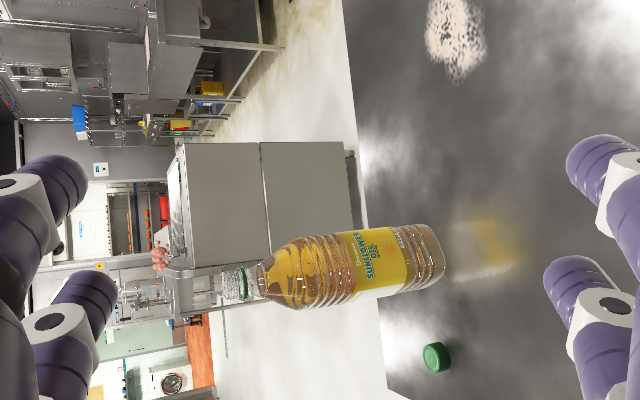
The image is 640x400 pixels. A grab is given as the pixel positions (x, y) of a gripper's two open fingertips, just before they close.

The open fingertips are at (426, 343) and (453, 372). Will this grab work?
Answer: Yes

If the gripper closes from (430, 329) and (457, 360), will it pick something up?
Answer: No

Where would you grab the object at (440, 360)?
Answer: [[432, 334], [447, 379]]

